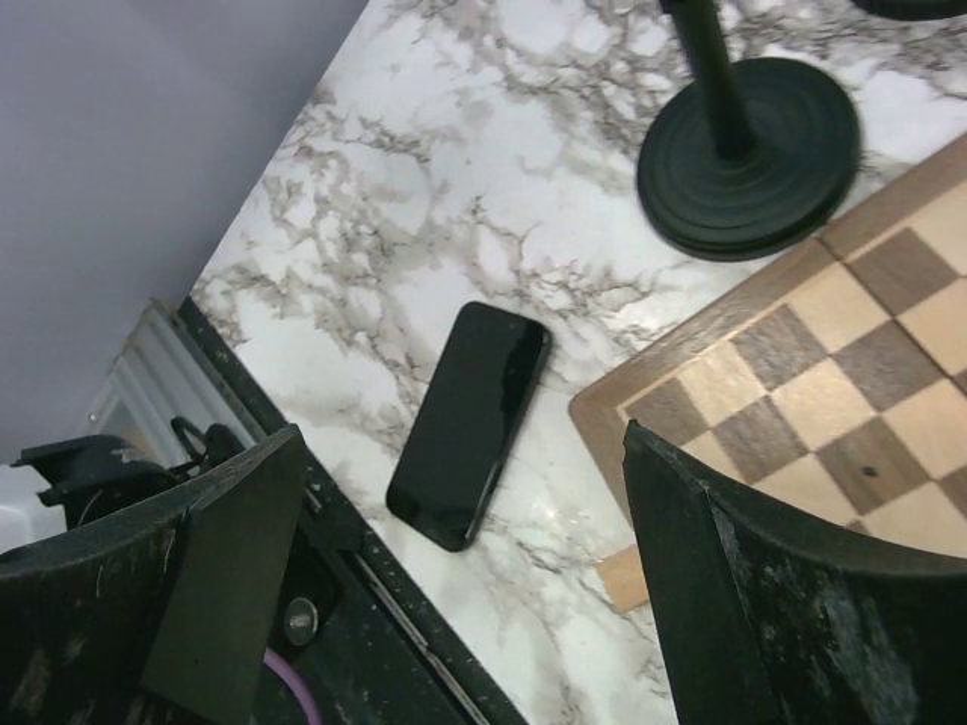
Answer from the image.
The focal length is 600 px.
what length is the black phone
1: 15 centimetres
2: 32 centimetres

1

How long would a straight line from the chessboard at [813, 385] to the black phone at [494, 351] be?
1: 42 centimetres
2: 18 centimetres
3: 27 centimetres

2

